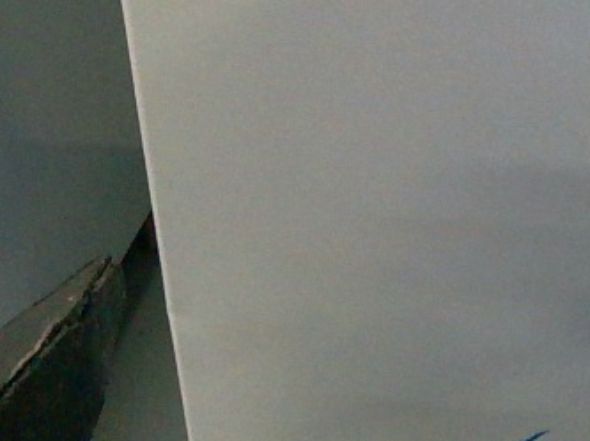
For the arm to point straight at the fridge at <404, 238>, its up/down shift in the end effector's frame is 5.7 cm down.
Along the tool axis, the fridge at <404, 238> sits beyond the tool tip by 8.4 cm.
